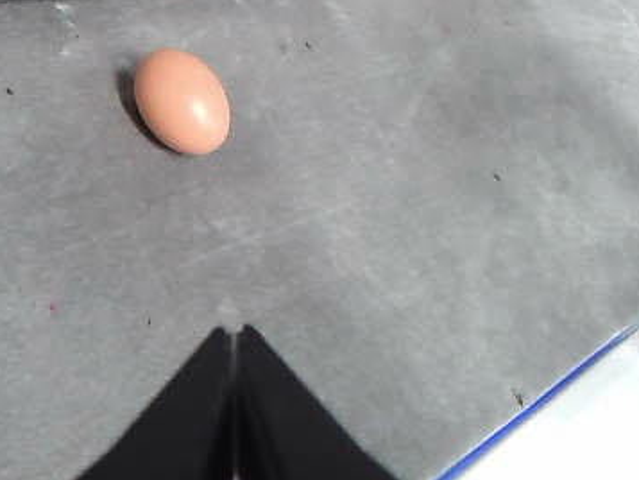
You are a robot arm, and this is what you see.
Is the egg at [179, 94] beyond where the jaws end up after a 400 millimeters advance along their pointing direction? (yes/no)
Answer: No
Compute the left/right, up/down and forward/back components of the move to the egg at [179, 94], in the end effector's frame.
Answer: Move 29 millimeters left, 45 millimeters down and 290 millimeters forward.
